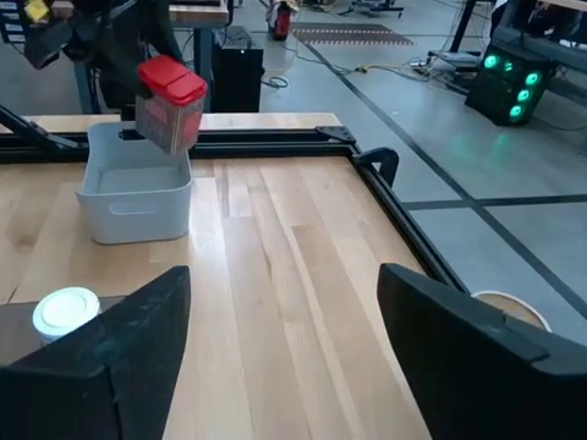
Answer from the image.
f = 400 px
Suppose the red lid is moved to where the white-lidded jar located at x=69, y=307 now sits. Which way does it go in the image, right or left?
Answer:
left
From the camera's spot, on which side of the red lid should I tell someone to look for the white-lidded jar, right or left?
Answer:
left
